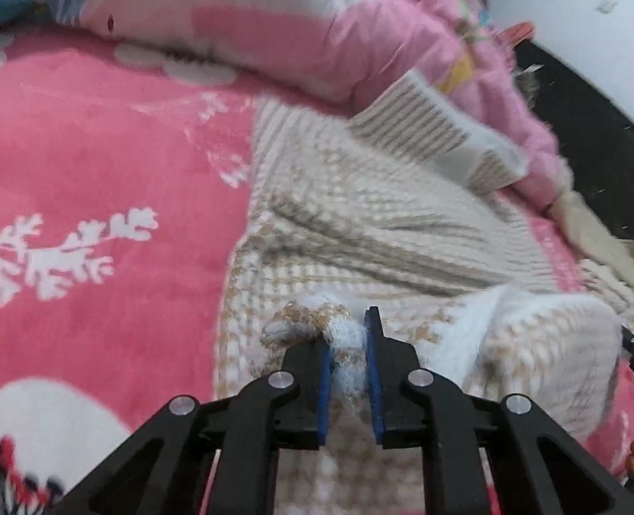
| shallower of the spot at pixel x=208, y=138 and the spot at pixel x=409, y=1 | The spot at pixel x=208, y=138. |
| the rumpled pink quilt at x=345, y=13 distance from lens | 0.32 meters. |
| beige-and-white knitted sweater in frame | True. |
